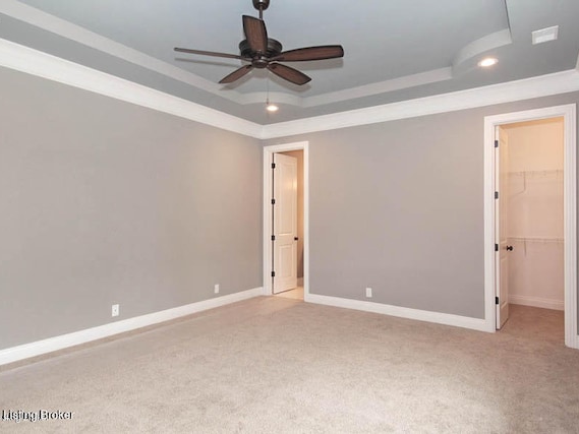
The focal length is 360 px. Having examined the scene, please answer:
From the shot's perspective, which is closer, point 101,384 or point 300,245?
point 101,384

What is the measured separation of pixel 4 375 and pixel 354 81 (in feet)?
14.4

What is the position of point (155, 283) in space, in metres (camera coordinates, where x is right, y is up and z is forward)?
(-1.60, -0.79, 4.26)

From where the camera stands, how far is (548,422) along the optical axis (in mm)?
2278

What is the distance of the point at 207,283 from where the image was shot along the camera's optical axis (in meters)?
4.93

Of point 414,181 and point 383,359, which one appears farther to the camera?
point 414,181

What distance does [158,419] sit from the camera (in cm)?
227

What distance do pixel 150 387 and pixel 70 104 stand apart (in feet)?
9.04

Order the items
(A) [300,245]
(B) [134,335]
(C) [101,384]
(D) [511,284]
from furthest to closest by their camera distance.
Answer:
(A) [300,245] > (D) [511,284] > (B) [134,335] > (C) [101,384]

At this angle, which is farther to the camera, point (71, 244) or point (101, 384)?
point (71, 244)

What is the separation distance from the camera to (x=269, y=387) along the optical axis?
2.70 meters

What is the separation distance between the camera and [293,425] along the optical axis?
2.22m

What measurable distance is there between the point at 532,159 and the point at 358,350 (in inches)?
161

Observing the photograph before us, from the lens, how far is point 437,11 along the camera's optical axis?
9.18ft

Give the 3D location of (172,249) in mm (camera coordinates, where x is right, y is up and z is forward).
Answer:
(-1468, -408, 4474)

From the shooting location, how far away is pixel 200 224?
487 centimetres

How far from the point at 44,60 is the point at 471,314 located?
16.8 feet

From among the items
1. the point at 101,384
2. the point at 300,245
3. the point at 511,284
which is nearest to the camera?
the point at 101,384

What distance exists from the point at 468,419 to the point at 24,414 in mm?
2869

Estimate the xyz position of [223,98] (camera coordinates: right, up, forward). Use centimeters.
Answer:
(-83, 150, 450)

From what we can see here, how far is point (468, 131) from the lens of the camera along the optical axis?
4.21 metres

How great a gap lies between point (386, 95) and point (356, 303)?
109 inches

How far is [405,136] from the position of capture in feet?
15.2
